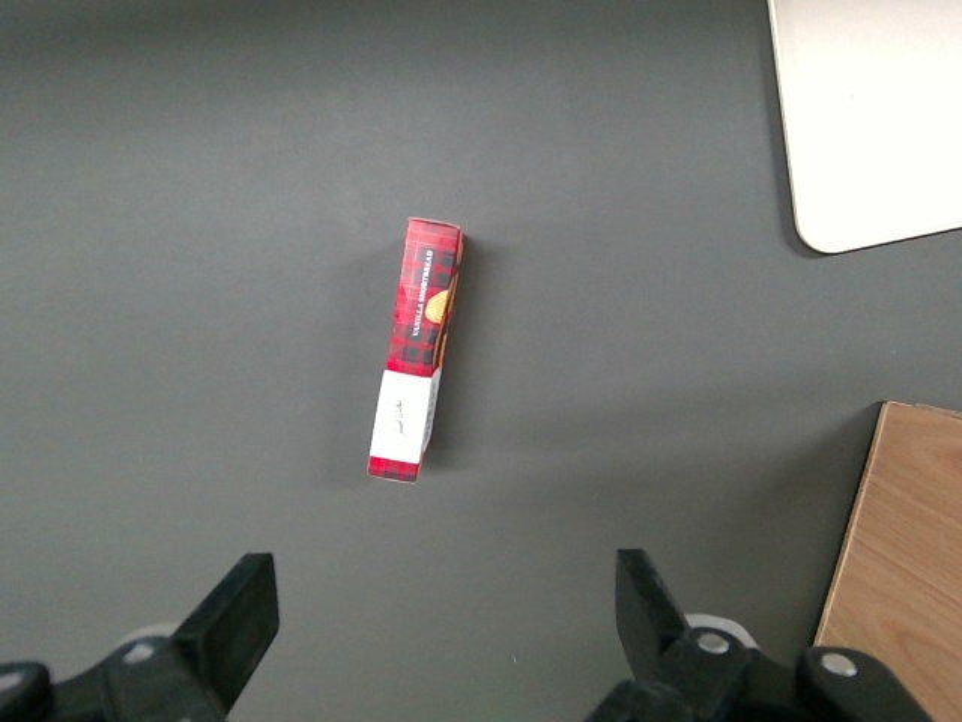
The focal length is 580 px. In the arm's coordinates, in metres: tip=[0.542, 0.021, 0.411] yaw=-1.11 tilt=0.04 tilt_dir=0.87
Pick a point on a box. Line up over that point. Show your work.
Box: at (417, 348)
Where the gripper would land: (477, 368)
Offset right in the picture ≈ -0.045 m
Offset up in the picture ≈ 0.030 m
Picture right, in the arm's axes = (cos(yaw), sin(yaw)) = (cos(-1.11), sin(-1.11)) = (0.445, -0.896)
Picture up, in the arm's axes = (-sin(yaw), cos(yaw)) = (0.896, 0.445)
Move = offset right · picture right + offset up · picture up = -0.045 · (0.445, -0.896) + 0.030 · (0.896, 0.445) = (0.007, 0.054) m
Goal = tip + move = (0.542, 0.021) + (0.007, 0.054) = (0.549, 0.075) m
Distance to move = √(0.007² + 0.054²) = 0.054 m
Lined up already (within 0.02 m)? 0.054 ≥ 0.02, so no
